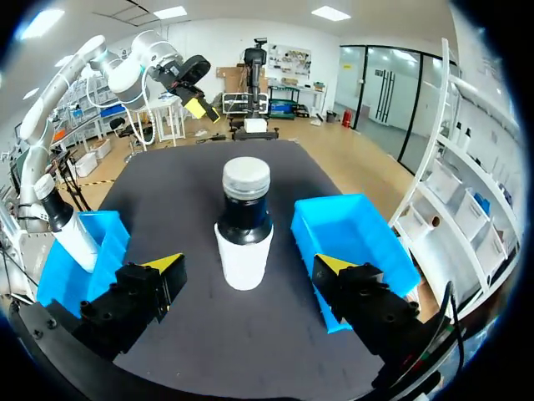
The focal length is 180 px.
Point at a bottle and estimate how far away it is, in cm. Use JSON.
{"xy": [244, 229], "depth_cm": 16.5}
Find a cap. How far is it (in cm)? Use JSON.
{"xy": [245, 175], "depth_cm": 14.0}
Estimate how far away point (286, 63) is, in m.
3.319
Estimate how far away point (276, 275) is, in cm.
27.2
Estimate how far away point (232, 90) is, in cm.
333.7
